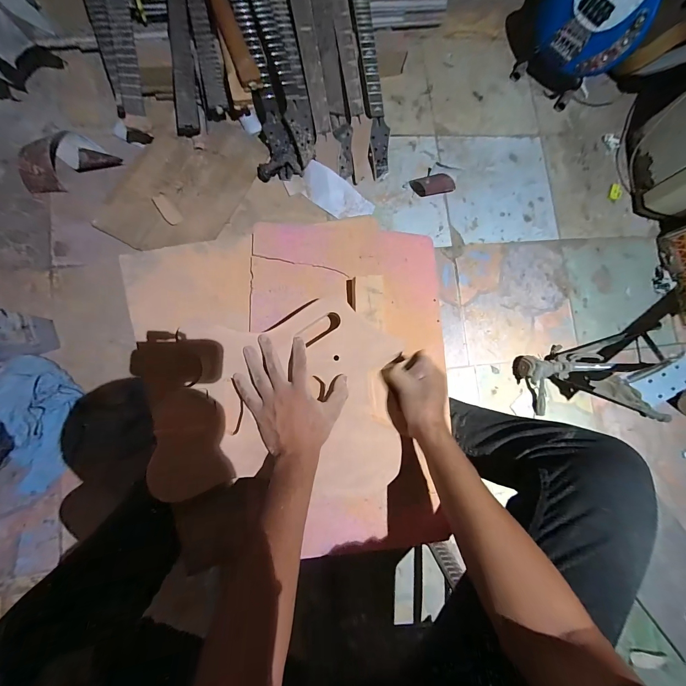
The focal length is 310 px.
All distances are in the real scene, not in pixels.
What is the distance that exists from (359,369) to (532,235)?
0.944 metres

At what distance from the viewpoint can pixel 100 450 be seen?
84.9 centimetres

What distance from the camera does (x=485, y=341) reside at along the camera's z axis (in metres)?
0.998

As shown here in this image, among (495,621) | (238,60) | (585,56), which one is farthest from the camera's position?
(585,56)

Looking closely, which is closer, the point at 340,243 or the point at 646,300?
the point at 340,243

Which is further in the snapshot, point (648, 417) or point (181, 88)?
point (648, 417)

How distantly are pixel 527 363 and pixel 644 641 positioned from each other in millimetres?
921

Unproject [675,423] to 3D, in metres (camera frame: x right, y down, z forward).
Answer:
(1.073, 0.259, 0.998)

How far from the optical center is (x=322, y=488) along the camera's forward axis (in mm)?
479

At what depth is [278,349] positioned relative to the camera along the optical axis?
0.445m

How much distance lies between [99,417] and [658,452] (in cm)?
172.1

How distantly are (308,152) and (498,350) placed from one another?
0.851 metres

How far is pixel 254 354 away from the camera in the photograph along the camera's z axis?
44.1 cm

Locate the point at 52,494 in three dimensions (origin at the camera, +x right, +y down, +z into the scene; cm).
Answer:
(-76.3, 39.8, 81.0)

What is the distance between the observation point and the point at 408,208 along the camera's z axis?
1013 mm

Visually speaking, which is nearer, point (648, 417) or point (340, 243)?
point (340, 243)

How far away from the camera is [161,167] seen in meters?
0.905

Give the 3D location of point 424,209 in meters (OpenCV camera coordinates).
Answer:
(0.270, -0.444, 1.028)

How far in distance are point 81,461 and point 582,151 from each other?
6.112ft

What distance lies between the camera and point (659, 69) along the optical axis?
1.077 metres

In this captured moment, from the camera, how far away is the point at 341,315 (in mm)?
470

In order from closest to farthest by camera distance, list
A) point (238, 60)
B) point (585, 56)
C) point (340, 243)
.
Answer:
1. point (340, 243)
2. point (238, 60)
3. point (585, 56)

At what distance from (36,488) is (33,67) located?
3.747 feet
